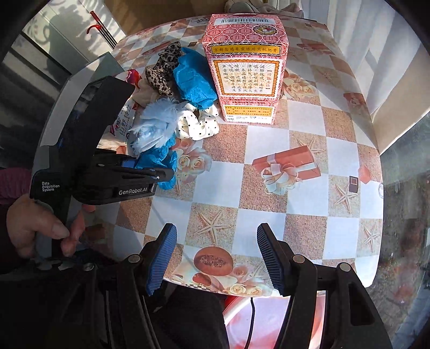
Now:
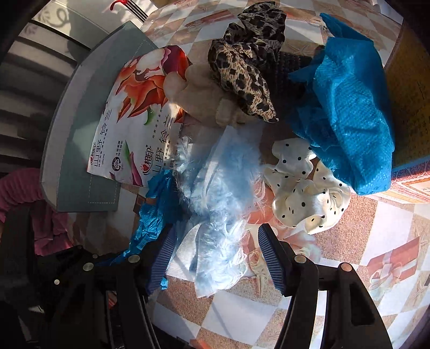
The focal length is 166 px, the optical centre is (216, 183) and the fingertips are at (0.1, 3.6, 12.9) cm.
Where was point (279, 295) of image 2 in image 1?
[191, 191]
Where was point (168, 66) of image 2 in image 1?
[130, 80]
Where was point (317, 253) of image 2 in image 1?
[208, 158]
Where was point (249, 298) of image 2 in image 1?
[173, 197]
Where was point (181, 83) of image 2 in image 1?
[136, 89]
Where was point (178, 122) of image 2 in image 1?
[134, 109]
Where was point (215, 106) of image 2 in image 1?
[149, 96]
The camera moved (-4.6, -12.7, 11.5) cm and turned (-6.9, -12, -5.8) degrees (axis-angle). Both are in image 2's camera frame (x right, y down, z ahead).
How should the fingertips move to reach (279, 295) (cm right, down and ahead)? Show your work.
Match in image 1: (191, 191)
Lens distortion: too large to triangulate
Depth by eye ≈ 12.4 cm
Right of the camera ≈ 6.1 cm
Down from the camera ≈ 10.8 cm
Offset = (right, down, depth) - fingertips = (6.1, 10.8, 12.4) - (0.1, 3.6, 12.9) = (6.0, 7.2, -0.5) cm
Would closing now pinch that exact spot? no
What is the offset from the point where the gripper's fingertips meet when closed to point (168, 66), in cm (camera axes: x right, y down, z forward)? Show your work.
Match in image 1: (130, 80)
Lens distortion: too large to triangulate
Depth by eye ≈ 12.9 cm
Right of the camera ≈ -4.7 cm
Down from the camera ≈ -11.5 cm
Offset = (right, down, depth) - fingertips = (-4.7, -11.5, 12.9) - (0.1, 3.6, 12.9) = (-4.8, -15.1, 0.0) cm
Would closing now pinch that exact spot? no
